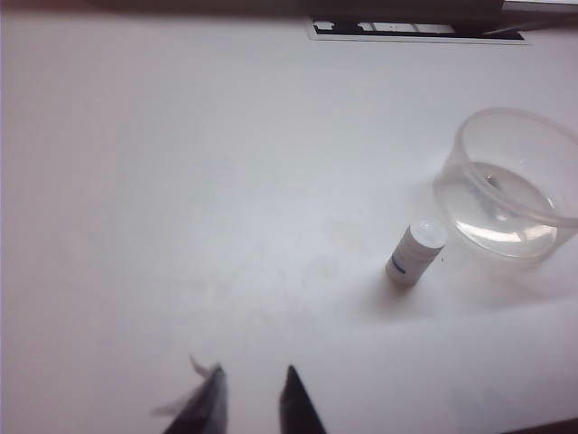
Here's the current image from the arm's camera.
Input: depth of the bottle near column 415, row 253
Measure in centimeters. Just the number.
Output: 33.9
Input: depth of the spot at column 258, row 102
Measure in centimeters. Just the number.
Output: 51.6
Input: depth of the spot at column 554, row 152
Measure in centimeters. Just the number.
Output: 44.7
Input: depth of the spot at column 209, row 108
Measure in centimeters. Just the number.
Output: 49.6
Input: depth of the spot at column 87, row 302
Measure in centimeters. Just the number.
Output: 33.0
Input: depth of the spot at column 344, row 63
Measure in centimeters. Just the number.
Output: 59.6
